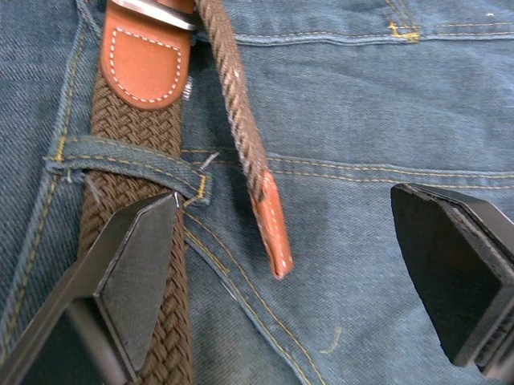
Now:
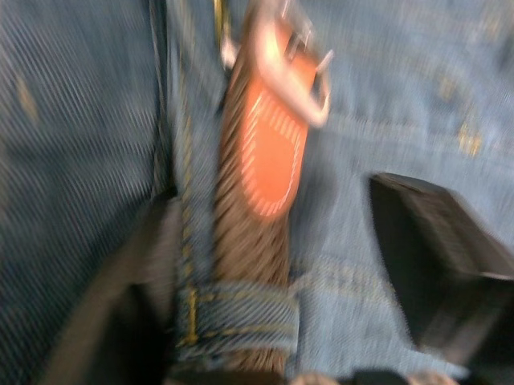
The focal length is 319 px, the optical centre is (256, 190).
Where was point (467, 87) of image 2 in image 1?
out of view
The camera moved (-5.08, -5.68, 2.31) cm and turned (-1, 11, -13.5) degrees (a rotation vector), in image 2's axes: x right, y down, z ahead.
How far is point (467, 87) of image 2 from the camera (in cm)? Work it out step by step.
Match in image 1: out of view, so can't triangulate
Depth ≈ 18.2 cm
